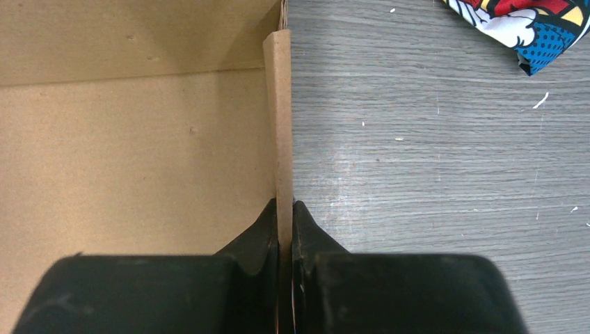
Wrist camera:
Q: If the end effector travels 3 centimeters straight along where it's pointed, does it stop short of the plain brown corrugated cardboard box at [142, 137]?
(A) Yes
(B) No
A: B
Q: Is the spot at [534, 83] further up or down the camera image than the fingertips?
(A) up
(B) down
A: A
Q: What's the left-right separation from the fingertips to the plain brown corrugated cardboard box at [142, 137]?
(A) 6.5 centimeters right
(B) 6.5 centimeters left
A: B
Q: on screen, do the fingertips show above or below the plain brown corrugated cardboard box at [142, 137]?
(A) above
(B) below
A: B
